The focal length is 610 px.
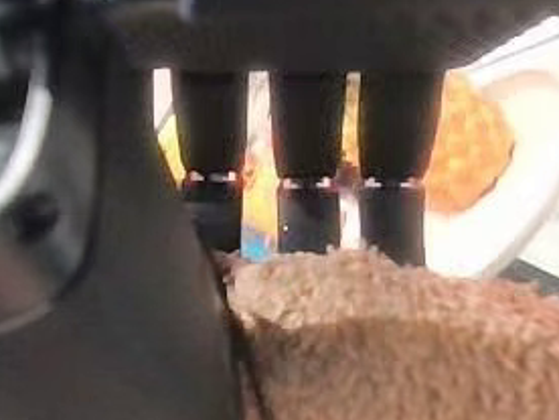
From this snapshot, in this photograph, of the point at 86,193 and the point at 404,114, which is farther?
the point at 404,114

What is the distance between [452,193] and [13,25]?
41.7 cm

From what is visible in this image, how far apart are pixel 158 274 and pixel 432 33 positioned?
3.9 cm

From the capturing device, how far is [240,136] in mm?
143

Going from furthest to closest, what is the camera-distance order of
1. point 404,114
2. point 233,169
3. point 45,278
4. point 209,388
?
point 233,169, point 404,114, point 209,388, point 45,278

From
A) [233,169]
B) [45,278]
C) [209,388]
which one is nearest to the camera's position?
[45,278]

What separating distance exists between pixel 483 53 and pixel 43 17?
0.047 metres

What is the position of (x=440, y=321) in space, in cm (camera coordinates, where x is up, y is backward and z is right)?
(-1.5, -8.3, 2.1)

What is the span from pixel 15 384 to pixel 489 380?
58 mm

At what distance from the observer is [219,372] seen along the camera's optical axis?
0.254 ft

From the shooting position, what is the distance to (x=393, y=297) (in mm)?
85

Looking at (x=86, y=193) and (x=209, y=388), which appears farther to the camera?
(x=209, y=388)

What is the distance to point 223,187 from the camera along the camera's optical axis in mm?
143

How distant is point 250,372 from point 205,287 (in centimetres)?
1.5

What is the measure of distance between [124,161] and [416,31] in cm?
3.3

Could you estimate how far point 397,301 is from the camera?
0.277 ft

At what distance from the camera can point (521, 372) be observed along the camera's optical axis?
82mm

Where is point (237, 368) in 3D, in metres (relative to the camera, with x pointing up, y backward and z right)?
(-0.021, -0.082, -0.006)

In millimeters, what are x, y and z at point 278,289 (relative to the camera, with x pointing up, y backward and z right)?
(-11, -88, 0)

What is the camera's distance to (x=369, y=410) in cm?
8.1

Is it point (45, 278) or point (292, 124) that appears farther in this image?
point (292, 124)

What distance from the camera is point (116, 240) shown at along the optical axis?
2.37 inches

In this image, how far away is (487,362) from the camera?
8.2 centimetres
